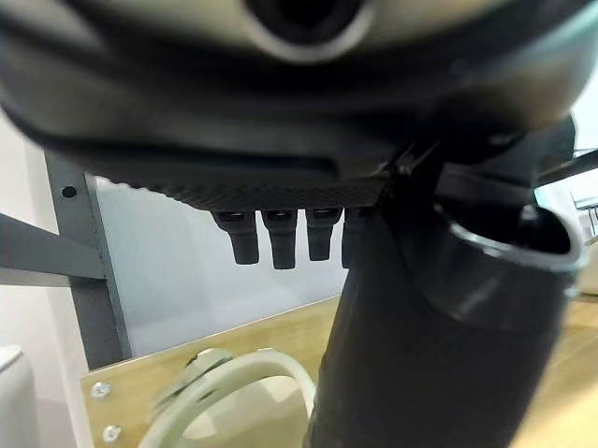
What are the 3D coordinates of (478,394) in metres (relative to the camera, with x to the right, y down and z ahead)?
(0.039, 0.037, 0.058)

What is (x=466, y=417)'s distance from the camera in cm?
6.1

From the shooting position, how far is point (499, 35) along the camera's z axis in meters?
0.042

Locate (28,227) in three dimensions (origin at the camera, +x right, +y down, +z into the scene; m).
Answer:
(-0.139, 0.002, 0.151)

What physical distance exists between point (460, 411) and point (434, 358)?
0.59 inches

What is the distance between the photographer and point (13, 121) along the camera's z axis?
0.169 feet

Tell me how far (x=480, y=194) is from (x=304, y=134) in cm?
3.8

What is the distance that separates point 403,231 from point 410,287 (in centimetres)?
1.2

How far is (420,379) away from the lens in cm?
6.1

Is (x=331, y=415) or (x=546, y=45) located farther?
(x=331, y=415)

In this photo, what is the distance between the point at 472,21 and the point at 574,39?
1.6 centimetres

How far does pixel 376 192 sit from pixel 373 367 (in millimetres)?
43

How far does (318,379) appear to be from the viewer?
0.089 m

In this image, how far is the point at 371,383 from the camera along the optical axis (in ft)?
0.223

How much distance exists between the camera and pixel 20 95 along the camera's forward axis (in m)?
0.049

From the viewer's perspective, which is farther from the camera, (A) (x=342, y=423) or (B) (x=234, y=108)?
(A) (x=342, y=423)

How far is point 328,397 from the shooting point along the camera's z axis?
8.0 centimetres

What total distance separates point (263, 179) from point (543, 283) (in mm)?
58

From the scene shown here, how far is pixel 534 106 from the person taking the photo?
0.049 meters

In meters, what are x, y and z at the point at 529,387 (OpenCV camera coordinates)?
(0.051, 0.036, 0.059)

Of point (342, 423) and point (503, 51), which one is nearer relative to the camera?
point (503, 51)
